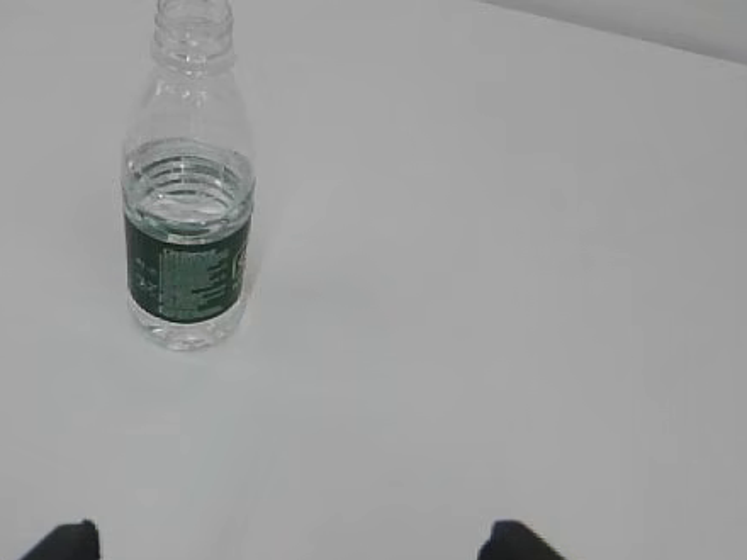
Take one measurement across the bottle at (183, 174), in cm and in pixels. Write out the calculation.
Physical span ≈ 5.7 cm
Edge pixels: (123, 174), (253, 174)
Span in the image = 253 − 123 = 130 px
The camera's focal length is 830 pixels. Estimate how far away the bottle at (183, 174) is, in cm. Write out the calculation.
Distance = focal length × physical span / span in the image = 830 × 5.7 / 130 = 36.4 cm
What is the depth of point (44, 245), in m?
0.466
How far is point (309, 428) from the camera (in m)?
0.415
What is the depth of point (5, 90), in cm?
54.1
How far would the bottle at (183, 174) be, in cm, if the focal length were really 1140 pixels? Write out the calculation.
Distance = focal length × physical span / span in the image = 1140 × 5.7 / 130 = 50.0 cm
